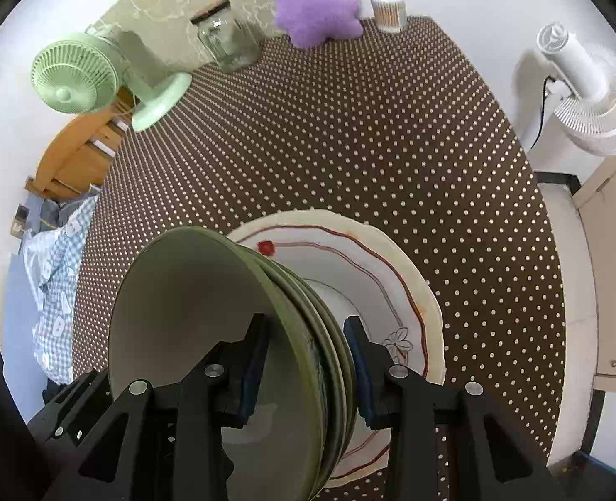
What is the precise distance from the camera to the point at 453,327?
0.170m

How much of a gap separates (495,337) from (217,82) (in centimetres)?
54.4

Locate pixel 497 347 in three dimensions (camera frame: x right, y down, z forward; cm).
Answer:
(15.1, 7.6, 15.2)

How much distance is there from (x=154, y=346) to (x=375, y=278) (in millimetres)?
138

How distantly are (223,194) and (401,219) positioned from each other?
19.3 cm

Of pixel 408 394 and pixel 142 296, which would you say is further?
pixel 142 296

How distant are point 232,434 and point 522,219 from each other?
11.03 inches

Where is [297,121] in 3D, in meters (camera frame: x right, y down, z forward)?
(-0.012, -0.155, 0.280)

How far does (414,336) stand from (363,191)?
13.9 cm

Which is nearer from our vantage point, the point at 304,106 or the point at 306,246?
the point at 306,246

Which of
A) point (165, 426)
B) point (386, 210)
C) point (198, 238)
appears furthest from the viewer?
point (386, 210)

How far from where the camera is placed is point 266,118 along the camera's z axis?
298 millimetres

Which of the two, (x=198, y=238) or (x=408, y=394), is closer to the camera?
(x=408, y=394)

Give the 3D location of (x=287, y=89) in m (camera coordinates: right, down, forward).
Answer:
(-0.028, -0.227, 0.309)

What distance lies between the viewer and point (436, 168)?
21.3 centimetres

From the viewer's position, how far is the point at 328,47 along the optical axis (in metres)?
0.323

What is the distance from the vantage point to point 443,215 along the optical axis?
0.650 ft

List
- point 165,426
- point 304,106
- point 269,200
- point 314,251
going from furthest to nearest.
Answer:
1. point 304,106
2. point 269,200
3. point 314,251
4. point 165,426

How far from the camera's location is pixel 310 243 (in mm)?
170

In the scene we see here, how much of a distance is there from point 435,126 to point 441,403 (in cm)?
26.0

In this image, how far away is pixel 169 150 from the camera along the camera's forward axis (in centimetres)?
35.0

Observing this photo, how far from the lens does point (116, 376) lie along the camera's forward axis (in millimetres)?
99

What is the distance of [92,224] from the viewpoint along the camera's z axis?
38.1 cm
